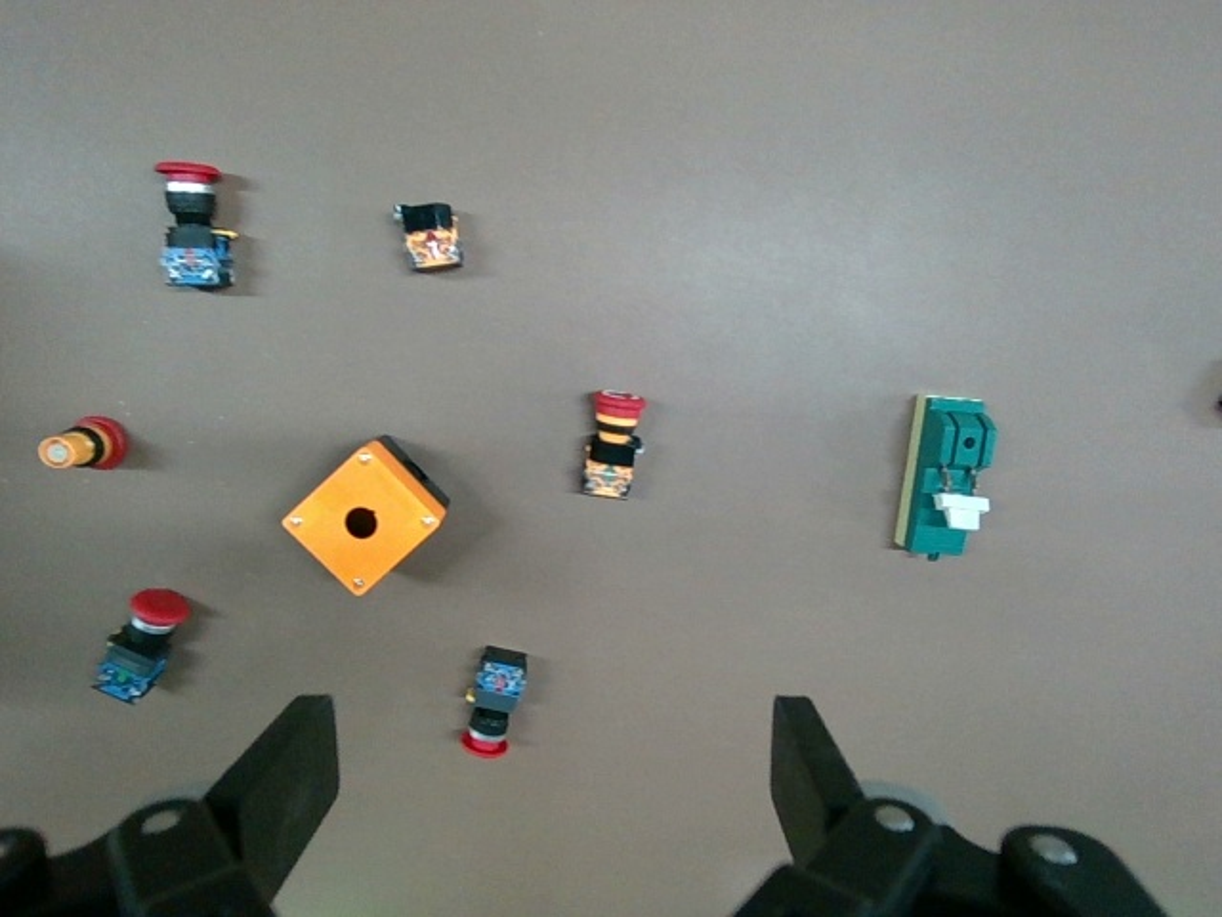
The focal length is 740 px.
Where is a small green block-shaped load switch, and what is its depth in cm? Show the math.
Location: (951, 440)
Edge pixels: (936, 558), (960, 399)
Size in the image = √((960 - 936)² + (558 - 399)²) = 161 px
True size ≈ 12.1 cm
Distance from the camera = focal length × true size / size in the image = 740 × 12.1 / 161 = 55.6 cm
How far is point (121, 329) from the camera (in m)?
0.512
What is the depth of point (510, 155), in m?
0.512
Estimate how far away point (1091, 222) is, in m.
0.554
